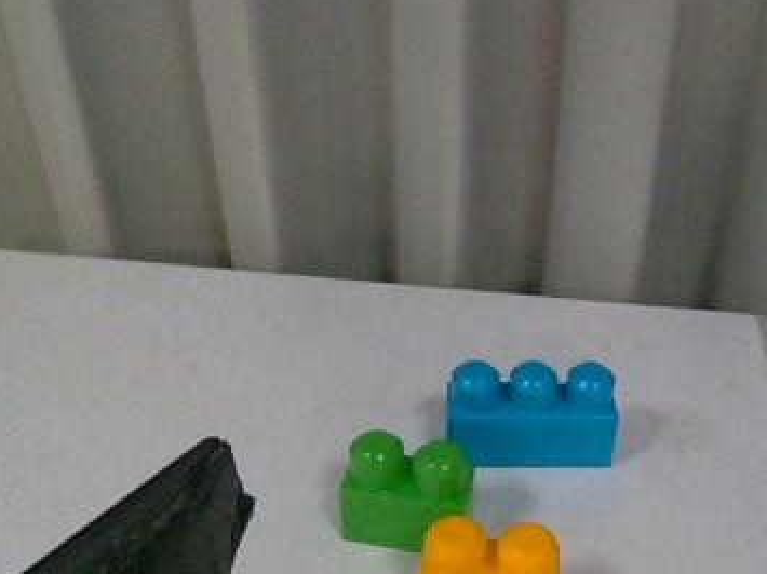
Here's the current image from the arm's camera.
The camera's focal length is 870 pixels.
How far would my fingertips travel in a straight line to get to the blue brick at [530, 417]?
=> 38.1 centimetres
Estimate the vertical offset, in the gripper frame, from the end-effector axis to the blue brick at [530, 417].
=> down by 22.5 centimetres
